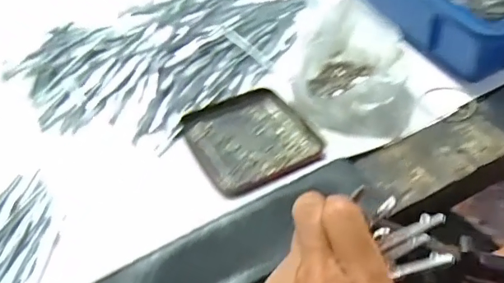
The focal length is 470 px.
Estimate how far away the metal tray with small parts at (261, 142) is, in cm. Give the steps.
Endpoints: (197, 162), (300, 116)
True span ≈ 9.5 cm
Span in pixels = sqrt((300 - 197)^2 + (162 - 116)^2) = 113 px
Depth = focal length * true span / span in pixels = 470 * 9.5 / 113 = 39.5 cm
